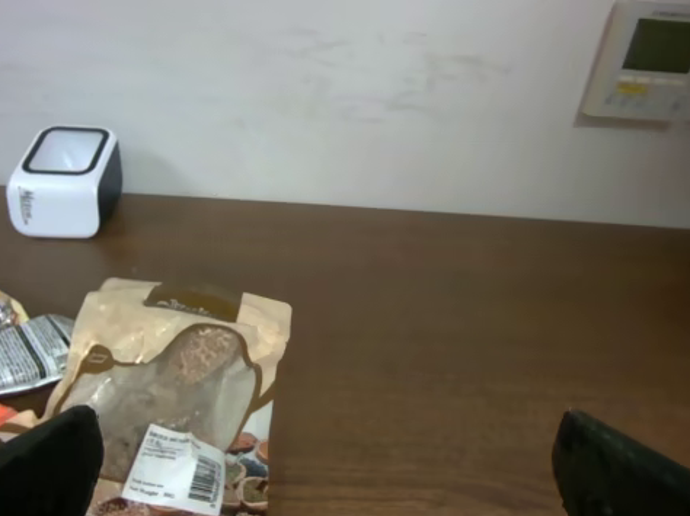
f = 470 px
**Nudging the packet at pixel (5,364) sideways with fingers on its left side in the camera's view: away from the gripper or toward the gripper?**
toward the gripper

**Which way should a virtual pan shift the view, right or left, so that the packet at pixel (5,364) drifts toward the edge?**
right

